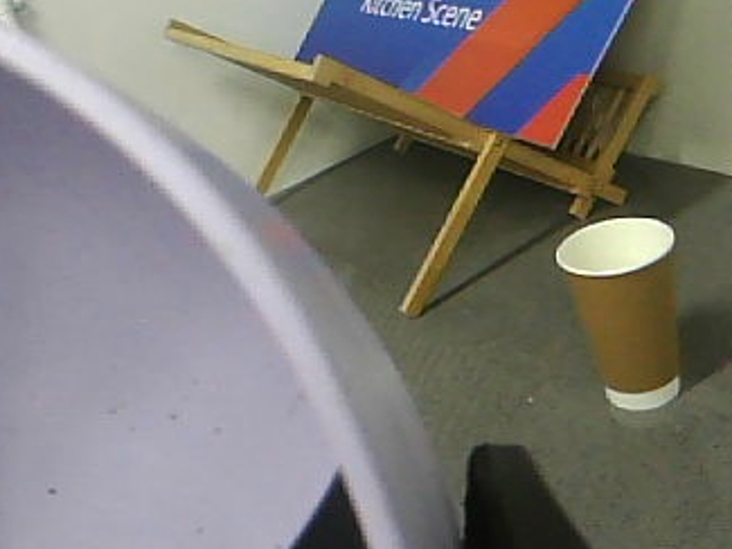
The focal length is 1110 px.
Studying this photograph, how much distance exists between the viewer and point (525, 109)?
1.053 meters

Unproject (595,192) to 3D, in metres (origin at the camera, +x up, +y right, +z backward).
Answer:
(0.089, 0.249, -1.188)

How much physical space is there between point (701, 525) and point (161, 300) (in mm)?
658

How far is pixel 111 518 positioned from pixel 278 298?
0.092 meters

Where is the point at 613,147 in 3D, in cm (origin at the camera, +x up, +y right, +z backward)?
(13.9, 27.0, -119.4)

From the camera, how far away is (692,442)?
0.819 meters

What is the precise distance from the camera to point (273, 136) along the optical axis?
1.526 m

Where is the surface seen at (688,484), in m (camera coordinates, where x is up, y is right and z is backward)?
(-0.149, 0.227, -0.777)

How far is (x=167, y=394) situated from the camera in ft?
0.527

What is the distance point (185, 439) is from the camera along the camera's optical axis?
0.161m

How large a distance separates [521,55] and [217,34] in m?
0.501

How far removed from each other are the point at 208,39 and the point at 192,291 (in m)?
1.141

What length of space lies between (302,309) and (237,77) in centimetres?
141.7

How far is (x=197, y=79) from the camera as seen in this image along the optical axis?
1.448 m

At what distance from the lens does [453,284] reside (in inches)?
45.17

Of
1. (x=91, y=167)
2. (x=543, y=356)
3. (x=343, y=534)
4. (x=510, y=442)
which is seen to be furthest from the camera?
(x=543, y=356)

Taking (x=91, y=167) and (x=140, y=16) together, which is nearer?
(x=91, y=167)

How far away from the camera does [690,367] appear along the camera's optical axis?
90.1cm

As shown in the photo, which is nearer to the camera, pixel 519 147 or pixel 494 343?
pixel 494 343

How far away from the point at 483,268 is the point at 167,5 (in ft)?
1.805

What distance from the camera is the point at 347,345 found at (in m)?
0.099

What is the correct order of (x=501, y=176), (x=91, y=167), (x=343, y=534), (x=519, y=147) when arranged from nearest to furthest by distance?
(x=343, y=534) < (x=91, y=167) < (x=519, y=147) < (x=501, y=176)

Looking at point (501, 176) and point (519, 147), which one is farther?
point (501, 176)
